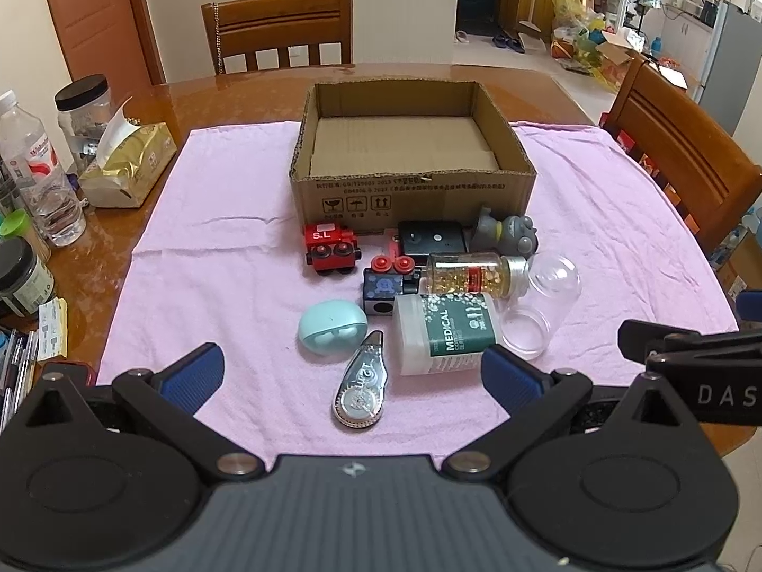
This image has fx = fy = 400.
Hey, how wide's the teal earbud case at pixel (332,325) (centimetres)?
5.9
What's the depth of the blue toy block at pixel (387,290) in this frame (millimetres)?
340
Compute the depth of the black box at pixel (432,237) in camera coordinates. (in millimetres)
391
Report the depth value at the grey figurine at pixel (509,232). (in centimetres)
37.0
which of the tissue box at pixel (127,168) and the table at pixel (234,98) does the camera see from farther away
table
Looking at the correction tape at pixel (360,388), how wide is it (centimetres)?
3.5
